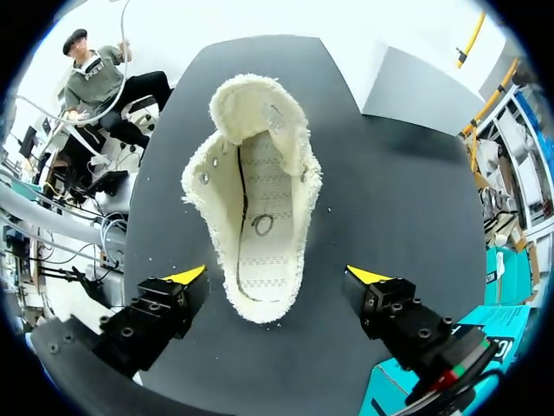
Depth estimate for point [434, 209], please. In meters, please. It's 0.207 m away.
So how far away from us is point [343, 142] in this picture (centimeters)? Approximately 24.1 cm.
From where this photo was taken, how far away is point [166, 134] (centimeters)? It's 25.9 cm away.
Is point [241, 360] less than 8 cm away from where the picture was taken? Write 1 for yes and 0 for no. 0
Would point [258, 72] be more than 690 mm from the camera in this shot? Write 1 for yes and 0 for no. 0
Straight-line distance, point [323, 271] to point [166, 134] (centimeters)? Estimated: 32.4 cm.
